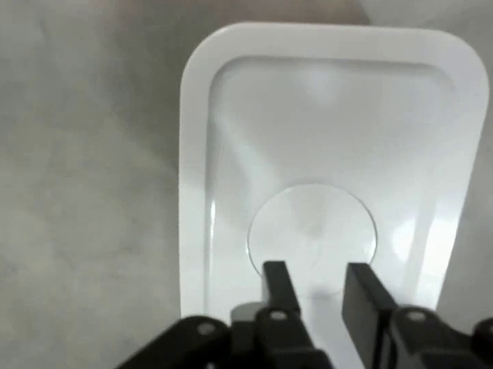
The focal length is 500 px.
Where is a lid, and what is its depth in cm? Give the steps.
Location: (324, 115)
Opposite edges: (179, 165), (456, 231)
Size in the image = sqrt((456 - 179)**2 + (231 - 165)**2) = 285 px
Actual size ~ 10.5 cm
Depth = focal length * actual size / size in the image = 500 * 10.5 / 285 = 18.4 cm
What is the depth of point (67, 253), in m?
0.403
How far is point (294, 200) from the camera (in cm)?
18.7
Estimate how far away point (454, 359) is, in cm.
10.1
